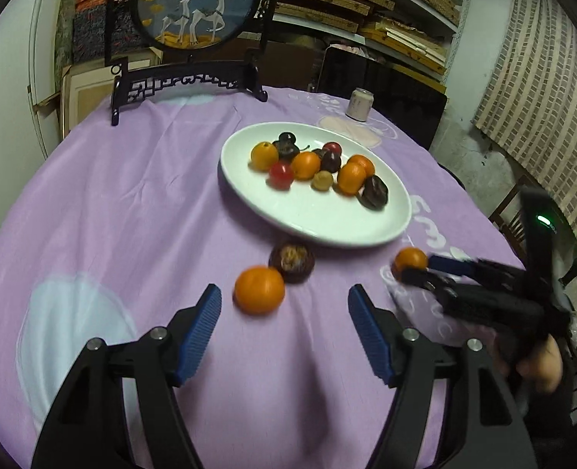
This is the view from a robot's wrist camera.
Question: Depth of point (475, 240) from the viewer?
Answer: roughly 325 mm

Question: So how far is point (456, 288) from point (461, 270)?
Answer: roughly 93 mm

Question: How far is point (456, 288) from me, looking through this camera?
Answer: roughly 139 mm

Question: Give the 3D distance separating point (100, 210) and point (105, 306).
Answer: roughly 122 mm

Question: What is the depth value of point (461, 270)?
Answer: roughly 205 mm

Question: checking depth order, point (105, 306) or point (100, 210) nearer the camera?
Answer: point (105, 306)

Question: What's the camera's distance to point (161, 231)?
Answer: roughly 203 mm

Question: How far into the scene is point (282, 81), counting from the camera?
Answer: roughly 1085 mm

